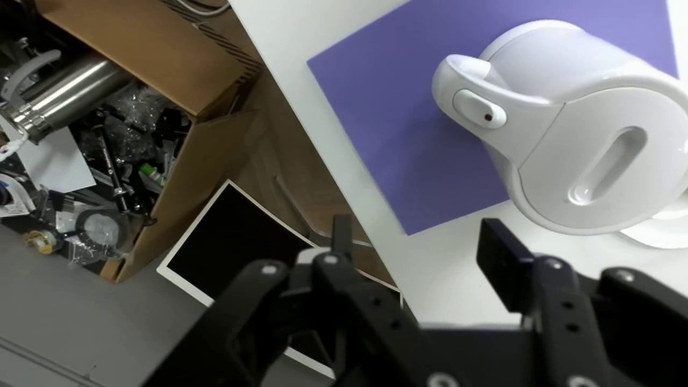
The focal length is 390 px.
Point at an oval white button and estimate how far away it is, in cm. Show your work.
Location: (475, 109)
Endpoints: (453, 97), (504, 124)
Span in pixels = √((504 - 453)² + (124 - 97)²) = 58 px
Physical span ≈ 3.9 cm
Distance from the camera = focal length · physical span / span in pixels = 390 · 3.9 / 58 = 26.2 cm
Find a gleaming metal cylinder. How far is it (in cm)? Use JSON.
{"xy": [75, 91], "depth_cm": 74.9}
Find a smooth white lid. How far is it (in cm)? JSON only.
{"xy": [639, 178], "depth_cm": 26.4}
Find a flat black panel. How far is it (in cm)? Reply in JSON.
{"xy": [237, 253], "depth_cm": 111.5}
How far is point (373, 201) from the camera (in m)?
0.520
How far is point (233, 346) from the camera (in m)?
0.086
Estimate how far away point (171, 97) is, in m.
0.740
